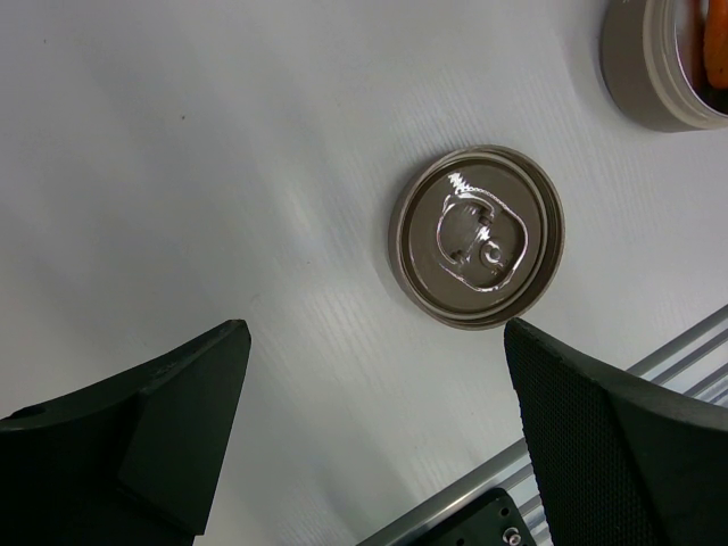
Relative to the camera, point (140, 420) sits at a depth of 3.3 in.
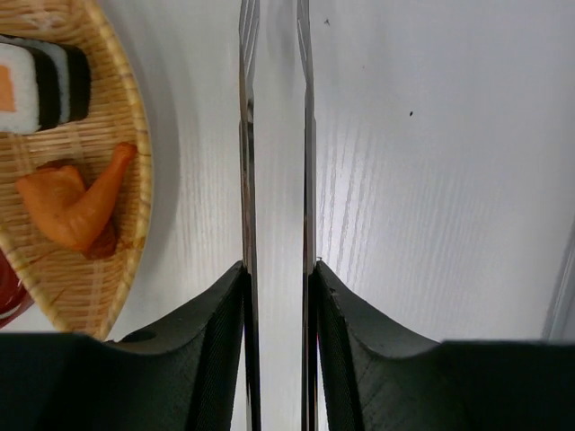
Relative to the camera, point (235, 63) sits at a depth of 8.3 in.
